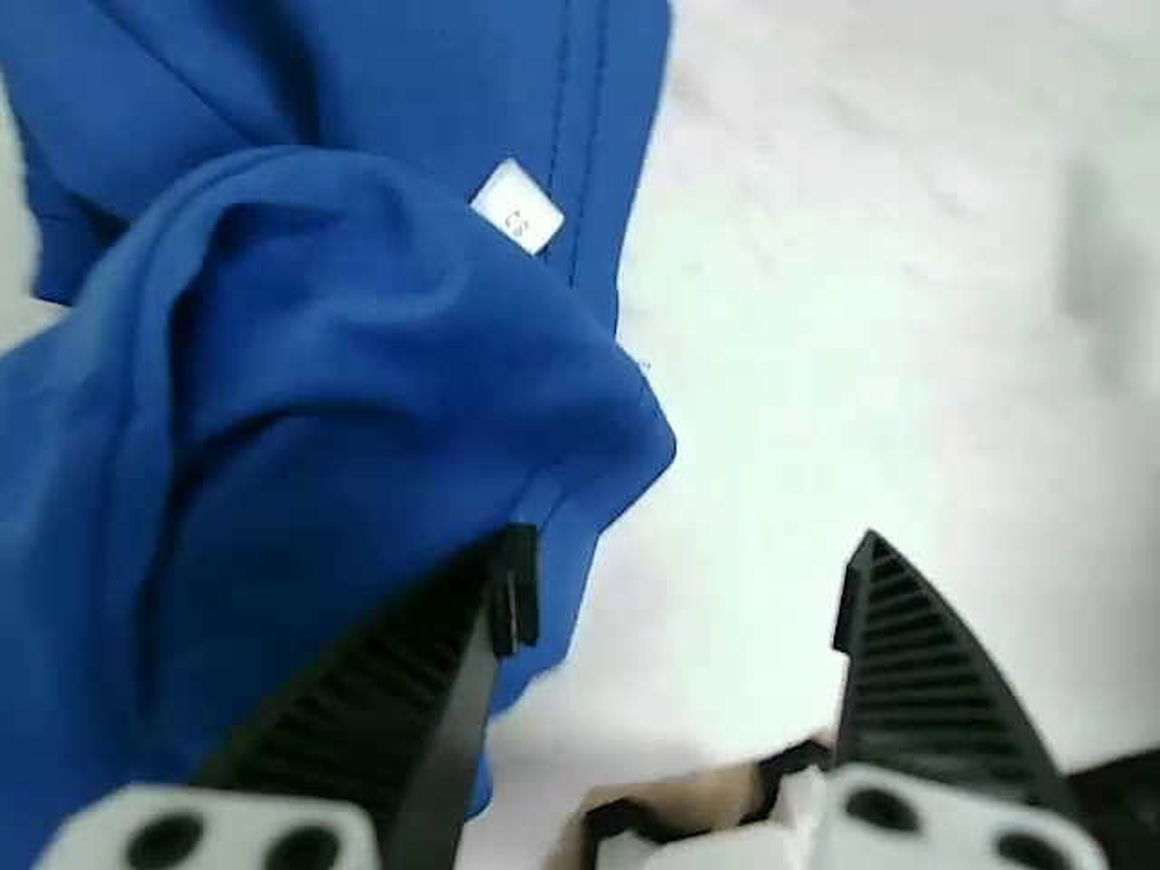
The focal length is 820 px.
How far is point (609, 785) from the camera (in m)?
0.23
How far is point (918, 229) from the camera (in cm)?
17.5
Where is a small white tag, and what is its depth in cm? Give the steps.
Location: (517, 203)
Endpoints: (488, 180), (553, 236)
Apparent size = √((553 − 488)² + (236 − 180)²) = 86 px
Real size ≈ 1.7 cm
Depth = focal length × real size / apparent size = 820 × 1.7 / 86 = 16.2 cm
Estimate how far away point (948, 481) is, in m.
0.20
